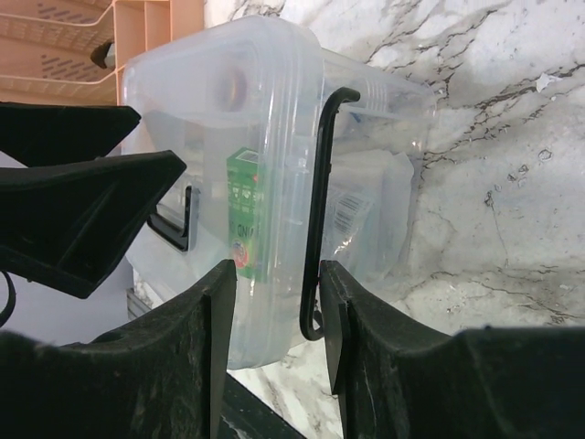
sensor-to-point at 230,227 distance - 18.4 cm
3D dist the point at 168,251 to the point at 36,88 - 51.1 cm
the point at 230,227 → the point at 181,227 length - 5.2 cm
